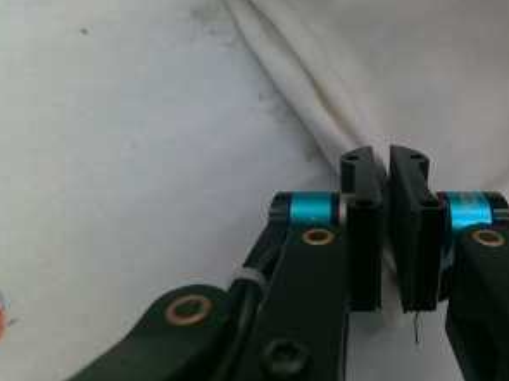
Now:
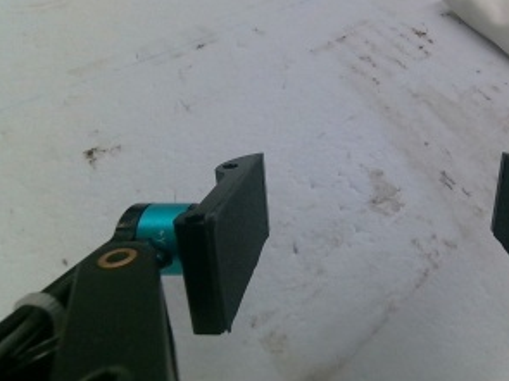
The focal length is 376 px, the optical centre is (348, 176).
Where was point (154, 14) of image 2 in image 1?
out of view
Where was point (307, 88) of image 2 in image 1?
out of view
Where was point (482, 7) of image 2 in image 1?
out of view
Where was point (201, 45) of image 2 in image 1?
out of view
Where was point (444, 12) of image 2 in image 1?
out of view
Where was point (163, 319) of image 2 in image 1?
on the gripper
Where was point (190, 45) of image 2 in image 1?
out of view
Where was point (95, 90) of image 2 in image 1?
out of view
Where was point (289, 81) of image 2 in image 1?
out of view
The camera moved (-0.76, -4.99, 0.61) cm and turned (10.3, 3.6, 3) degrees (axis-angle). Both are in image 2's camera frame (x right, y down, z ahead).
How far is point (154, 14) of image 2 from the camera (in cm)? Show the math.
Match in image 1: out of view, so can't triangulate
Estimated depth ≈ 19.6 cm
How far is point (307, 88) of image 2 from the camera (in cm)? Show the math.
Match in image 1: out of view, so can't triangulate
Estimated depth ≈ 18.5 cm
